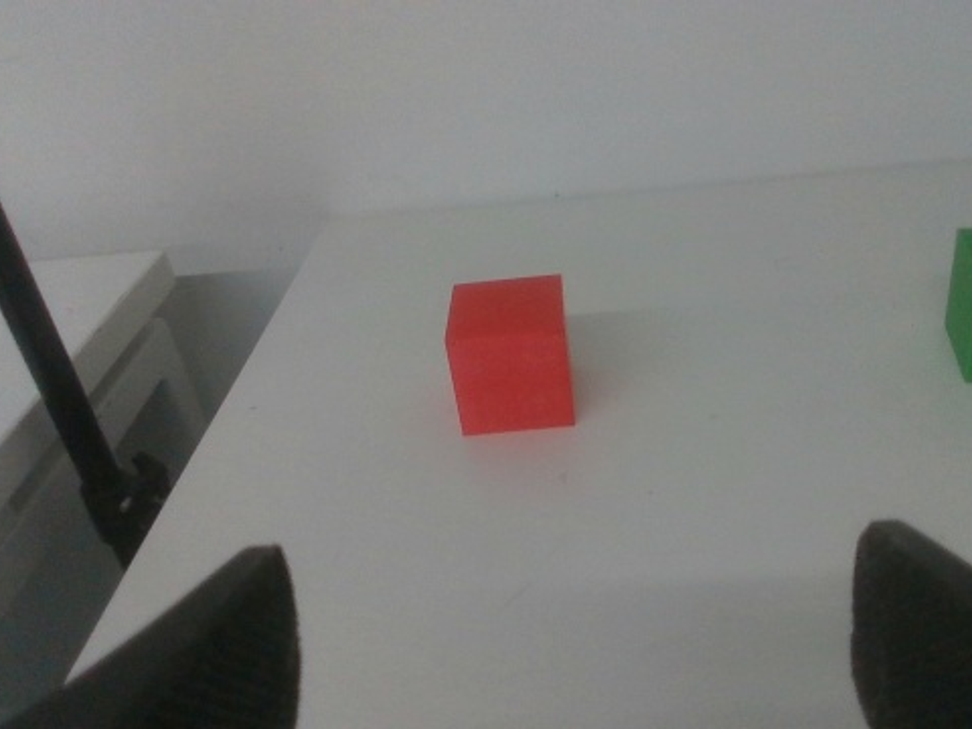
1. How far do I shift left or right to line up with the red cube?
From here, 1.9 centimeters to the left.
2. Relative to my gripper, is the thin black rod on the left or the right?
Left!
